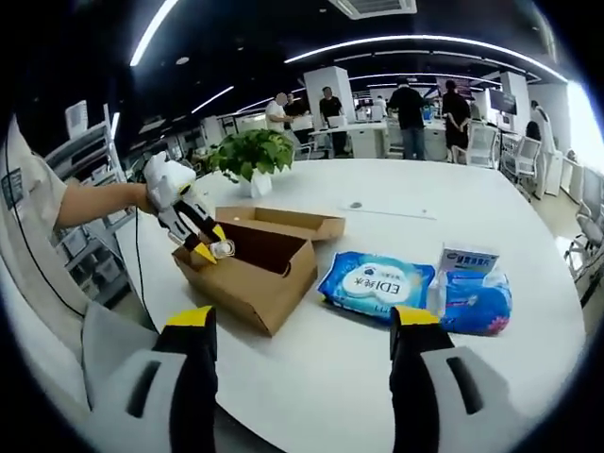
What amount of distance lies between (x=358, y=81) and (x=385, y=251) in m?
6.616

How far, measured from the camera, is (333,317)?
11.42 inches

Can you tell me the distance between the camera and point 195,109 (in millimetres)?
4629

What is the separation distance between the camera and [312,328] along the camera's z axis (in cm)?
27.9

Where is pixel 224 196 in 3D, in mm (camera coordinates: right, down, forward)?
(-408, -137, 976)

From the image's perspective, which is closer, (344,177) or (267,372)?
(267,372)

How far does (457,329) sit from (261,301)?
0.950ft

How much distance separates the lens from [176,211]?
0.287 m

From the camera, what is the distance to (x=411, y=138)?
7.338 feet

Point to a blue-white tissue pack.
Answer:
(472, 288)

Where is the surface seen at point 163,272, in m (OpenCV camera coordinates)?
(-0.423, 0.150, 0.486)

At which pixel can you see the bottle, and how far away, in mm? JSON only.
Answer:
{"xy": [223, 249], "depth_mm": 317}

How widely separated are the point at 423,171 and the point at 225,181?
1215 mm

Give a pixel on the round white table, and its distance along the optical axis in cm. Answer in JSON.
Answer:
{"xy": [396, 212], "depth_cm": 51.6}

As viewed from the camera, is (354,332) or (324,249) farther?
(324,249)

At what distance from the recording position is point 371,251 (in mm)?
406

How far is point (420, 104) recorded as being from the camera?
1885 mm

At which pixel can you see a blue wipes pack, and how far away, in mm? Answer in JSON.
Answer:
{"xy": [376, 284], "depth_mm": 286}

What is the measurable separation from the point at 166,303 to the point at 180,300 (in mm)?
47

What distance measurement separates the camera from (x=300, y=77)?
4737mm

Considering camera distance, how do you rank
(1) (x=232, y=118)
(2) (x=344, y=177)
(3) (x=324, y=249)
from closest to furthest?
1. (3) (x=324, y=249)
2. (2) (x=344, y=177)
3. (1) (x=232, y=118)

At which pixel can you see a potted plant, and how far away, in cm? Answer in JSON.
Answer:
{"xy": [253, 156], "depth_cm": 73.6}
